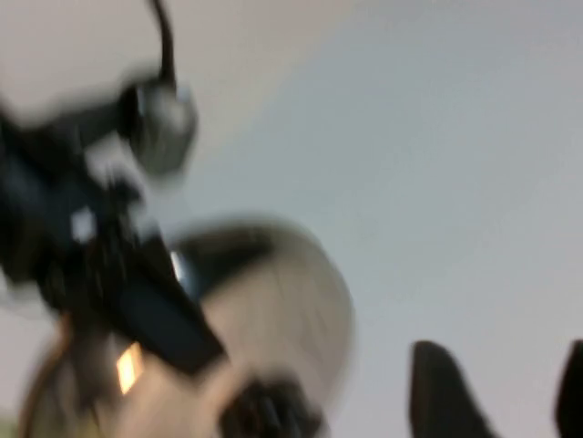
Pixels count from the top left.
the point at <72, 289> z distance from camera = 9.0 inches
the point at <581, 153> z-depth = 20.3 inches
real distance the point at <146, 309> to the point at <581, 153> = 17.5 inches
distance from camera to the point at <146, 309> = 9.4 inches
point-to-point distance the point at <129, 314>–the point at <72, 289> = 1.0 inches
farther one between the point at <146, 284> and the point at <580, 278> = The point at <580, 278>
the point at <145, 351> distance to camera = 9.5 inches
